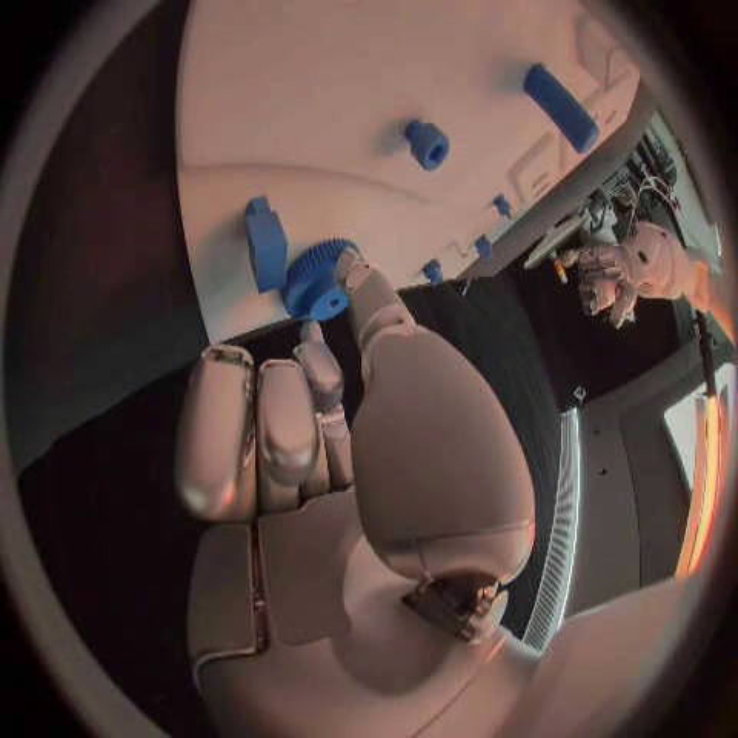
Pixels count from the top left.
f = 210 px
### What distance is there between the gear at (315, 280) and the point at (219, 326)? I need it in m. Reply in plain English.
Roughly 0.069m.

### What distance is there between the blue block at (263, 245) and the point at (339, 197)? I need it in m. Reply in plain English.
Roughly 0.048m.

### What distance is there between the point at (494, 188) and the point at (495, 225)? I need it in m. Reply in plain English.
Roughly 0.102m.

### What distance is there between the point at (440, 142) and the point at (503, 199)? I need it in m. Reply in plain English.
Roughly 0.170m.

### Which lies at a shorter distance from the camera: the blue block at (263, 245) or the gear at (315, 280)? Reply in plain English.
The blue block is nearer.

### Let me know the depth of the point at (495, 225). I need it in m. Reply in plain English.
That's 0.219m.

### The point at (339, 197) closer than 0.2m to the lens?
yes

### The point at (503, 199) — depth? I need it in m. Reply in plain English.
Looks like 0.153m.

